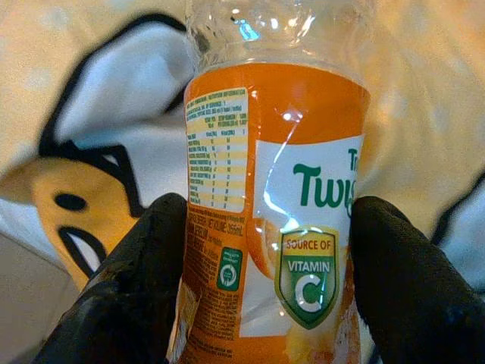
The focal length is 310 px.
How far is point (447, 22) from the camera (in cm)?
14.0
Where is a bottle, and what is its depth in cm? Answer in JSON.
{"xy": [276, 98], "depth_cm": 7.4}
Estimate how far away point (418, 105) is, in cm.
13.3
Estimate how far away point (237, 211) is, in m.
0.08
